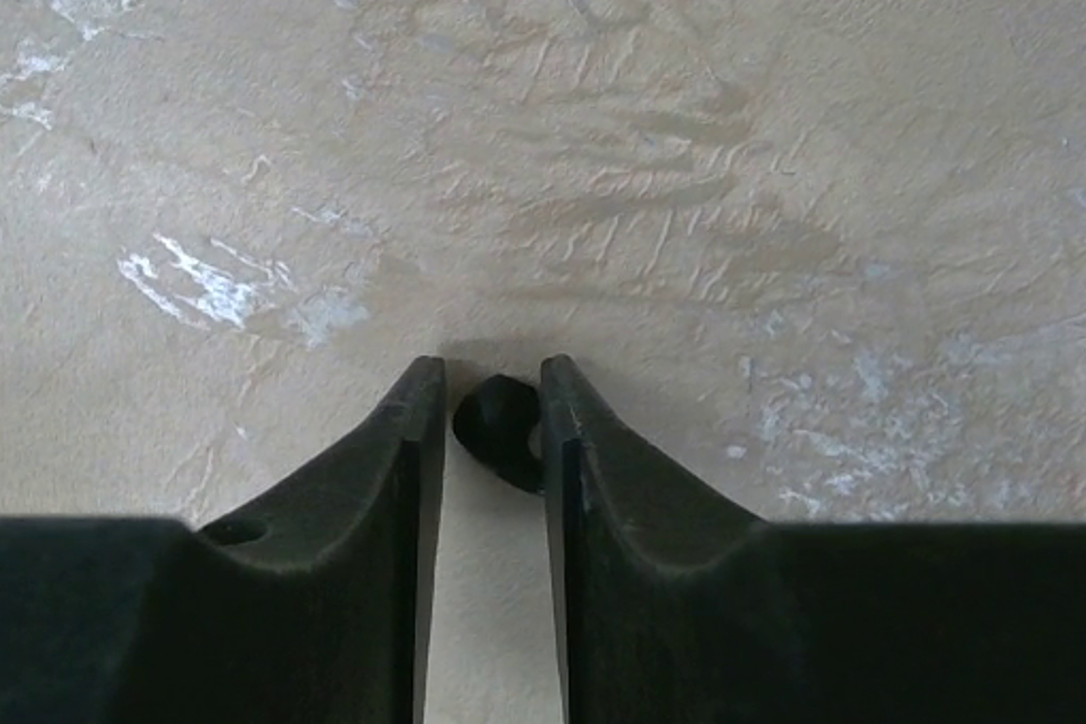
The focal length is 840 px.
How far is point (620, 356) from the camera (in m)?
0.152
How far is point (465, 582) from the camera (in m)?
0.160
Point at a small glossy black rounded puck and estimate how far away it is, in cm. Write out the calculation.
Pixel: (497, 418)
Edges: (494, 375), (498, 475)
Size in pixels = √((498 − 494)² + (475 − 375)²) = 100 px
Physical size ≈ 1.8 cm
Distance from the camera = focal length × physical size ÷ size in pixels = 840 × 1.8 ÷ 100 = 15.1 cm
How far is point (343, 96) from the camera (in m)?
0.145
